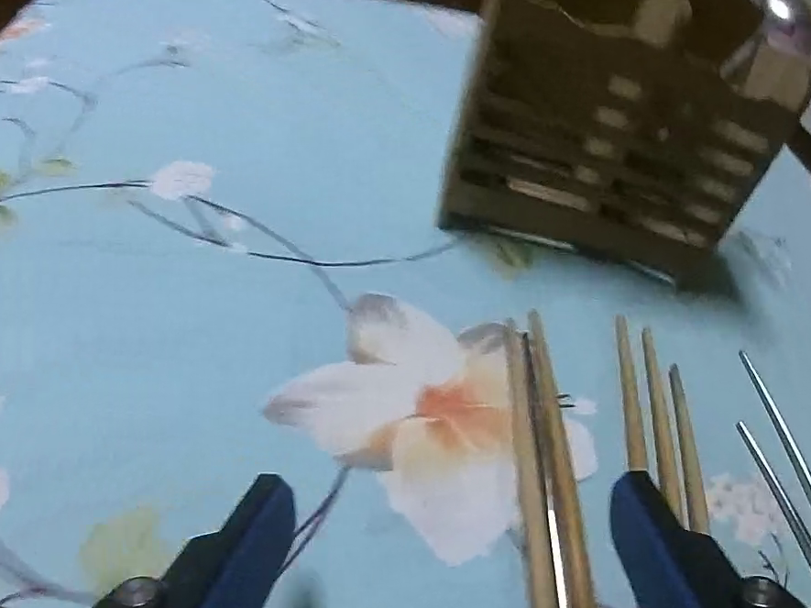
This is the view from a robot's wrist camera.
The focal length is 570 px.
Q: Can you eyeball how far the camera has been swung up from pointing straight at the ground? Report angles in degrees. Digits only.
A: 44
